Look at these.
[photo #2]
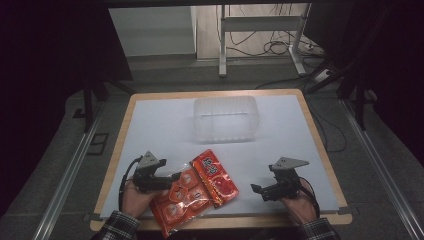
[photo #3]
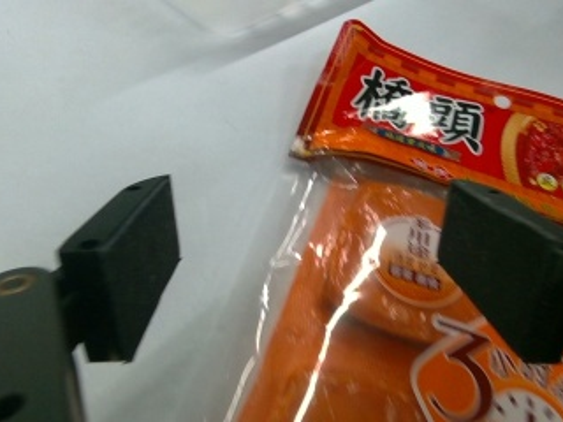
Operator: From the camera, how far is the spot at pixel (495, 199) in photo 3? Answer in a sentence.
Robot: The camera depth at the spot at pixel (495, 199) in photo 3 is 0.090 meters.
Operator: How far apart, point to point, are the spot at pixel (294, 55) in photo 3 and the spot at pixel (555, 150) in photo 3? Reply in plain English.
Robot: Straight-line distance, the spot at pixel (294, 55) in photo 3 to the spot at pixel (555, 150) in photo 3: 0.150 meters.
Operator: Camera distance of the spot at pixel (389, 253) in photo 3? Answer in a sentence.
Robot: From the look of it, the spot at pixel (389, 253) in photo 3 is 0.133 meters from the camera.
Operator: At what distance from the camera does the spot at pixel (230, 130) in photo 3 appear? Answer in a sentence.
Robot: The estimated depth of the spot at pixel (230, 130) in photo 3 from the camera is 0.190 meters.
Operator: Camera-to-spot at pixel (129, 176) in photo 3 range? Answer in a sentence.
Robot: The distance between the lens and the spot at pixel (129, 176) in photo 3 is 0.167 meters.
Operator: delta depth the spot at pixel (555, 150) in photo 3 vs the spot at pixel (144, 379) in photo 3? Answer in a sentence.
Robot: The offset in depth of the spot at pixel (555, 150) in photo 3 relative to the spot at pixel (144, 379) in photo 3 is 0.060 meters.
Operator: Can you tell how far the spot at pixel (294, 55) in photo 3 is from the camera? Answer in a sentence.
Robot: The camera sees the spot at pixel (294, 55) in photo 3 at a depth of 0.233 meters.
